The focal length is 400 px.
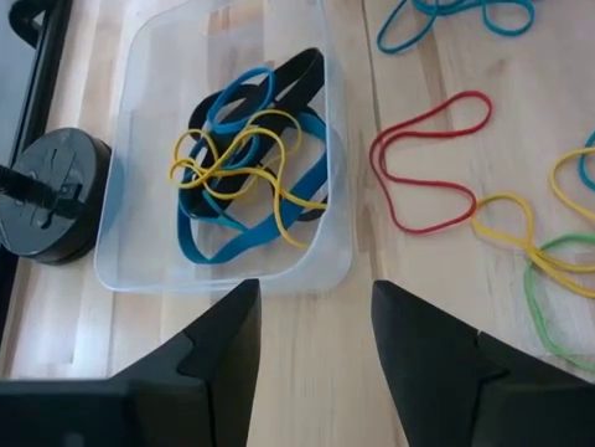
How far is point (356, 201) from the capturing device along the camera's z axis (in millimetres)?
263

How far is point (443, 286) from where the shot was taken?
0.745 ft

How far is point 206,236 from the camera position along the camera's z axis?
0.977 feet

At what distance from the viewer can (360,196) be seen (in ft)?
0.865

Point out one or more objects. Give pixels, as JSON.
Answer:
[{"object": "clear bin", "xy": [130, 253]}]

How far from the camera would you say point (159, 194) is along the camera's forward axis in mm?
335

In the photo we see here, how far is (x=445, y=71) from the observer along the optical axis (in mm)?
268

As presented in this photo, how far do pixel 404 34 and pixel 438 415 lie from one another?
28.0 cm

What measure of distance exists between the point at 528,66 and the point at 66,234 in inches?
13.96

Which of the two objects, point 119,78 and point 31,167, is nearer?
point 31,167

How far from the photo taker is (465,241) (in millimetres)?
230

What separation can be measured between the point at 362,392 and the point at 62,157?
31.9cm

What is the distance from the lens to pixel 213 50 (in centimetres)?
36.4

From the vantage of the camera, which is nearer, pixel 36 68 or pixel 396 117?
pixel 396 117

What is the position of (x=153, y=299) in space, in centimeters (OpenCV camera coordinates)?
(-11.1, 5.8, 30.2)

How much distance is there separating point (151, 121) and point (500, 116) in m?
0.285

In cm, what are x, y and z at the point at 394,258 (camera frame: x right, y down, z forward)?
(5.8, 2.1, 24.2)

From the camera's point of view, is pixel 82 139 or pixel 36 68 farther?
pixel 36 68
